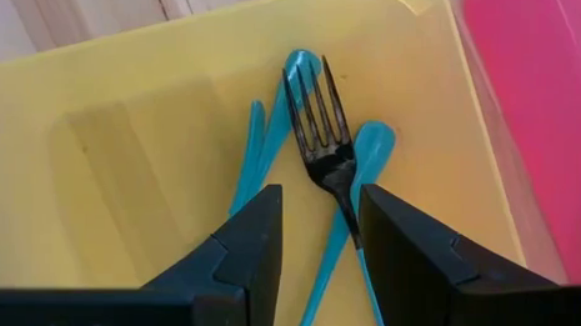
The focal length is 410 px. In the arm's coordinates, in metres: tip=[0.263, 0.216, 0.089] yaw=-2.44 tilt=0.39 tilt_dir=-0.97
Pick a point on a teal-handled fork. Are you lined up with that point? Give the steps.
Teal-handled fork: at (319, 139)
Spot straight below the gripper: (305, 178)
Gap right in the image ≈ 0.006 m
Gap up in the image ≈ 0.020 m
Image right, in the arm's axes = (cos(yaw), sin(yaw)) = (cos(-2.44), sin(-2.44)) = (-0.764, -0.645)
Image up, in the arm's axes = (-sin(yaw), cos(yaw)) = (0.645, -0.764)
Move = gap right · image right + gap up · image up = 0.006 · (-0.764, -0.645) + 0.020 · (0.645, -0.764) = (0.008, -0.019) m
Goal = tip + move = (0.263, 0.216) + (0.008, -0.019) = (0.271, 0.197) m
Length of the move = √(0.008² + (-0.019)²) = 0.021 m
Lined up (within 0.02 m)? 0.021 ≥ 0.02, so no
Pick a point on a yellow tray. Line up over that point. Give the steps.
Yellow tray: at (44, 164)
Spot straight below the gripper: (305, 178)
Gap right in the image ≈ -0.125 m
Gap up in the image ≈ 0.006 m
Image right, in the arm's axes = (cos(yaw), sin(yaw)) = (cos(-2.44), sin(-2.44)) = (-0.764, -0.645)
Image up, in the arm's axes = (-sin(yaw), cos(yaw)) = (0.645, -0.764)
Move = gap right · image right + gap up · image up = -0.125 · (-0.764, -0.645) + 0.006 · (0.645, -0.764) = (0.099, 0.076) m
Goal = tip + move = (0.263, 0.216) + (0.099, 0.076) = (0.362, 0.292) m
Length of the move = √(0.099² + 0.076²) = 0.125 m
Already lined up (within 0.02 m)? 0.125 ≥ 0.02, so no
